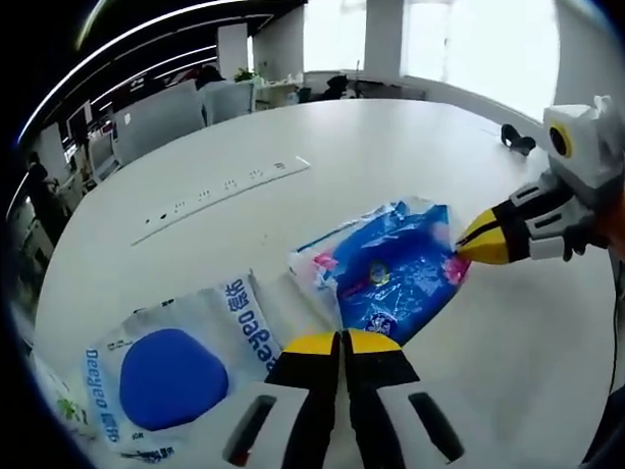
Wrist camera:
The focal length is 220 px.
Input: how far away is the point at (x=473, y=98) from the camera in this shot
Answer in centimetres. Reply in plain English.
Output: 126.9 centimeters from the camera.
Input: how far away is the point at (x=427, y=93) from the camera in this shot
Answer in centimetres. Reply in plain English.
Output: 166.2 centimeters from the camera.
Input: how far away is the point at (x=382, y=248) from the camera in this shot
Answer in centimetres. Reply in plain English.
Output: 14.9 centimeters from the camera.
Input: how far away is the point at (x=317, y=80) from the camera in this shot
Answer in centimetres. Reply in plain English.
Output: 209.4 centimeters from the camera.
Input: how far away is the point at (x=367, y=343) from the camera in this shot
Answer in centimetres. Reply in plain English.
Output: 9.1 centimeters from the camera.
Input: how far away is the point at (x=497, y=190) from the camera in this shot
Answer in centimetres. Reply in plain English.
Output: 26.9 centimeters from the camera.
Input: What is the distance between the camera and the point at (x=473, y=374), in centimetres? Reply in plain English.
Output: It's roughly 9.7 centimeters from the lens.
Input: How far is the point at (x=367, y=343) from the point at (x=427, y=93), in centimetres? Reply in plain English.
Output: Close to 247.8 centimeters.
